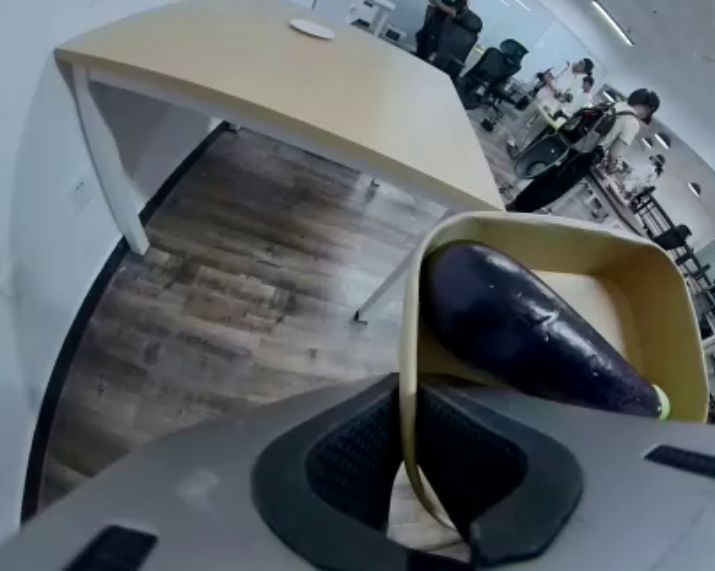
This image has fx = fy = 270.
Of the light wooden table located at (274, 55) and the surface at (359, 227), the one farther from the camera is the surface at (359, 227).
The depth of the surface at (174, 75) is 0.319 metres.
In camera coordinates, the small white disc located at (309, 27) has a depth of 0.597 metres.
Between the surface at (350, 327) and the surface at (286, 199), the greater distance from the camera belongs to the surface at (286, 199).
Seen from the camera, the surface at (291, 360) lies at a depth of 0.917 metres.
Of the surface at (274, 149) and the surface at (204, 197), the one with the larger depth is the surface at (274, 149).
